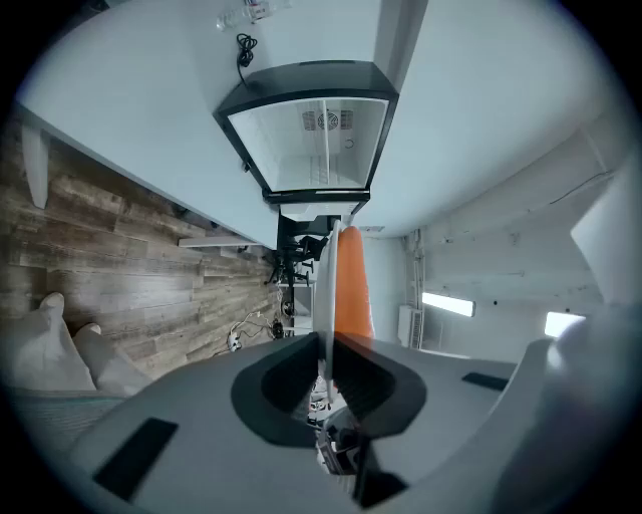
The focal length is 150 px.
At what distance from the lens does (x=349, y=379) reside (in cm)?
7.9

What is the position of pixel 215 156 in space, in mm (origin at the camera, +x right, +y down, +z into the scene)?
(-296, -282, 322)

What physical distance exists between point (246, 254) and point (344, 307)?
6.375ft

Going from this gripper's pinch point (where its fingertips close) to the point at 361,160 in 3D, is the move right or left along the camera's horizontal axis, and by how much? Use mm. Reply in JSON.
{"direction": "right", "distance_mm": 159}

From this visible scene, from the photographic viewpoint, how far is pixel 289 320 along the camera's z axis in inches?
128.30

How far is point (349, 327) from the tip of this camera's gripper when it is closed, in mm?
16

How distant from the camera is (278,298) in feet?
9.51

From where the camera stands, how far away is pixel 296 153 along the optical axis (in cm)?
64.5

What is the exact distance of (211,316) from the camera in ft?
3.71

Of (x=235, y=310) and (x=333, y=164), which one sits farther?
(x=235, y=310)

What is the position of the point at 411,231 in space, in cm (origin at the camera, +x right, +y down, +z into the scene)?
(183.7, -53.7, 280.8)

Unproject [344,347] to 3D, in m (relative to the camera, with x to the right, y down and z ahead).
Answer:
(0.015, 0.058, 0.089)

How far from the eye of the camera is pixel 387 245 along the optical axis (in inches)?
131.50

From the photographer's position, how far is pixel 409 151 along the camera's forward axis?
3.192 feet

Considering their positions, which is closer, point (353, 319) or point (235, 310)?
point (353, 319)

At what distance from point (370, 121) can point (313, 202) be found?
385 mm

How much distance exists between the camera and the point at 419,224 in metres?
2.39

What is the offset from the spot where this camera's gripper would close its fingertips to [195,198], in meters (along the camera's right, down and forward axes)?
(-0.307, -0.193, 0.172)

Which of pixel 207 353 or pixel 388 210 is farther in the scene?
pixel 388 210

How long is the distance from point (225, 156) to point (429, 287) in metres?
3.30

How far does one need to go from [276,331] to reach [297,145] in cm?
281.0

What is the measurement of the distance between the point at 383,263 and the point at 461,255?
1.72m

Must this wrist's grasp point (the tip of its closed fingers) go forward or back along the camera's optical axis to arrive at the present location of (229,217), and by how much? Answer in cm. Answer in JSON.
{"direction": "forward", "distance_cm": 31.1}

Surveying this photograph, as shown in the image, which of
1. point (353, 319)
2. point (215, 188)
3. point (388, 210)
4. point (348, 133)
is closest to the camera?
point (353, 319)

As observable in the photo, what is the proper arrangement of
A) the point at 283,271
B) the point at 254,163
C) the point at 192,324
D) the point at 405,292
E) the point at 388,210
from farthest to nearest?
the point at 405,292 > the point at 283,271 > the point at 388,210 > the point at 192,324 > the point at 254,163

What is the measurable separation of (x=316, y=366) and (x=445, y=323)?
3.21 meters

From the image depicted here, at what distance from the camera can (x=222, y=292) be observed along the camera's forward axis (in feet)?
4.33
